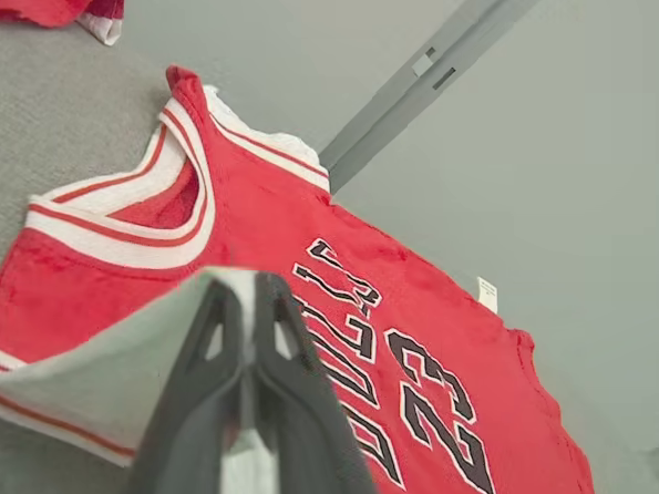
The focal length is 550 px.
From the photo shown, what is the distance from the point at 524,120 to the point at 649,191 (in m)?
0.23

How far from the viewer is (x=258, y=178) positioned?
35.8 centimetres

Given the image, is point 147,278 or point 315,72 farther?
point 315,72

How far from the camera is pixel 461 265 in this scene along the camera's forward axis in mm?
902

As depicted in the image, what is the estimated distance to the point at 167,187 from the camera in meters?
0.28

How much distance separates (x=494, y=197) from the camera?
0.83 meters

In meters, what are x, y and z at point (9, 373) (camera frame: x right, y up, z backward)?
(-0.092, -0.037, -0.144)

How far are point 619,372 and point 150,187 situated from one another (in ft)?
3.53

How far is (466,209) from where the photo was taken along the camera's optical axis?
0.84 meters

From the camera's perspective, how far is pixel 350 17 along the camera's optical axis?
25.99 inches

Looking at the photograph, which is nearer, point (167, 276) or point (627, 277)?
point (167, 276)

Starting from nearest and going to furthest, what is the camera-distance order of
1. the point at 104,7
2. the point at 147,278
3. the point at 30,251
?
the point at 30,251
the point at 147,278
the point at 104,7

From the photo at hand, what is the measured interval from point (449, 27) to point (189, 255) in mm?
544

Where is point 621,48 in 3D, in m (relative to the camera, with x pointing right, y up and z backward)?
(0.348, 0.239, -0.725)

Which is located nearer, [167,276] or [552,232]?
[167,276]

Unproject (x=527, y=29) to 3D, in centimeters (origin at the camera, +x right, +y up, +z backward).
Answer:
(23.0, 25.6, -69.5)

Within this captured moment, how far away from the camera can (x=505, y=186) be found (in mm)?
825

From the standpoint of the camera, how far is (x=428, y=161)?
785 mm

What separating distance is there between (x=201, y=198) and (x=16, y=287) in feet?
0.41

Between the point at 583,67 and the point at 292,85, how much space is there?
1.167 feet

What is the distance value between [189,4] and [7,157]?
477mm

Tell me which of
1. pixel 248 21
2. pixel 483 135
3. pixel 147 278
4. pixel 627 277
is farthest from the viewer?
pixel 627 277

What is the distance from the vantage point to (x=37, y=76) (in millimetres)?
270
